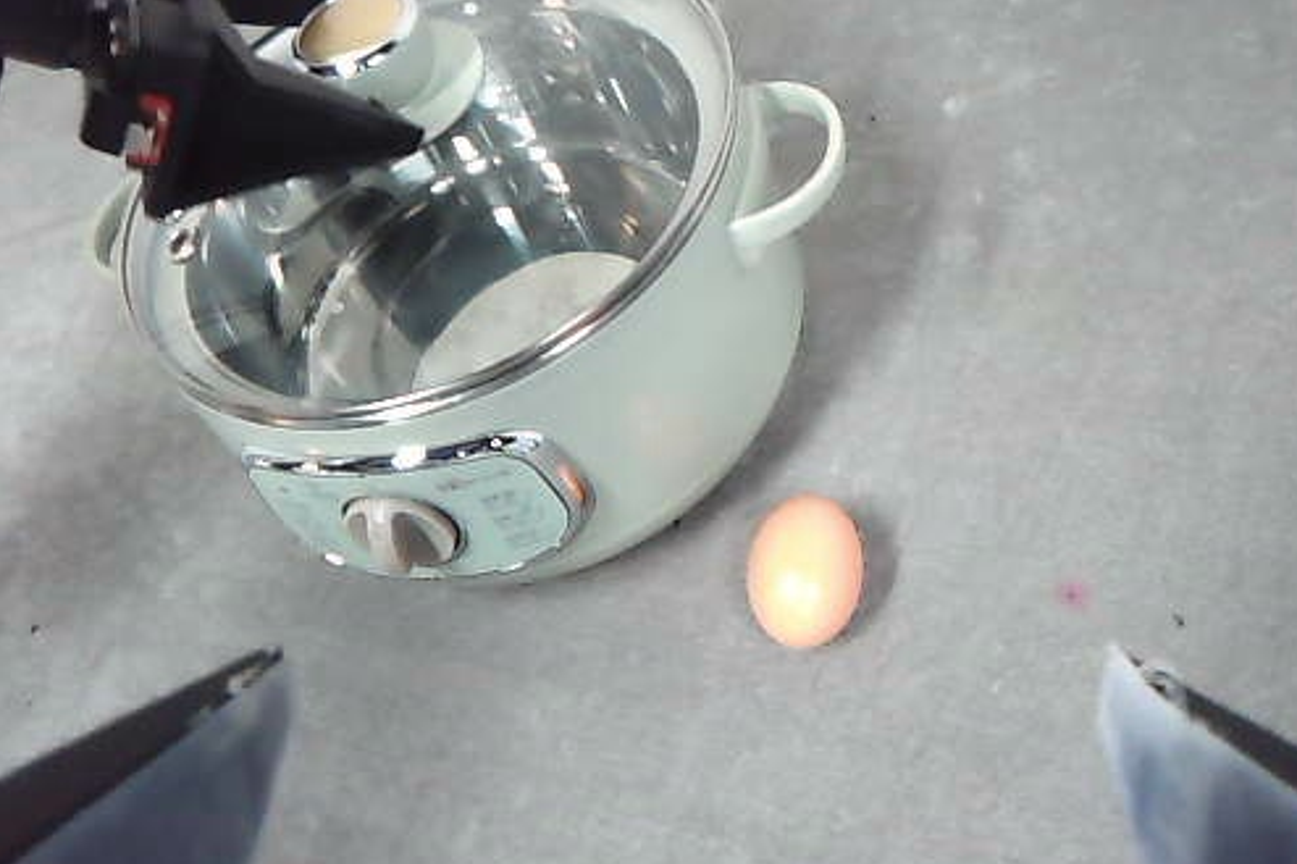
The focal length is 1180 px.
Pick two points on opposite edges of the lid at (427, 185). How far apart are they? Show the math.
True size ≈ 23.8 cm
Opposite edges: (143, 328), (723, 38)
Apparent size = √((723 − 143)² + (328 − 38)²) = 648 px
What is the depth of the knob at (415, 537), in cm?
43.0
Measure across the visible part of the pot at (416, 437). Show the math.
True size ≈ 24.0 cm
Opposite edges: (267, 500), (715, 20)
Apparent size = √((715 − 267)² + (500 − 20)²) = 657 px
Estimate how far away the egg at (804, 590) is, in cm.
43.5
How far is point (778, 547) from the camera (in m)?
0.427
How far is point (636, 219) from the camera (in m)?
0.532
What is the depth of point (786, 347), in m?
0.474
